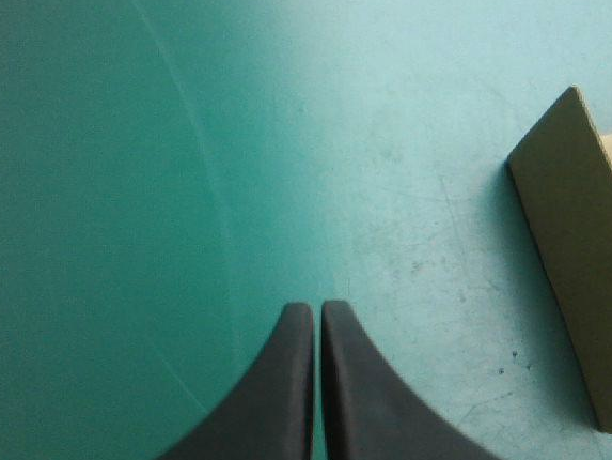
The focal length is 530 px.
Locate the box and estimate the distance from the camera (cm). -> <599, 281>, 29.1 cm
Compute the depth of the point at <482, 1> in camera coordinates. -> 40.0 cm
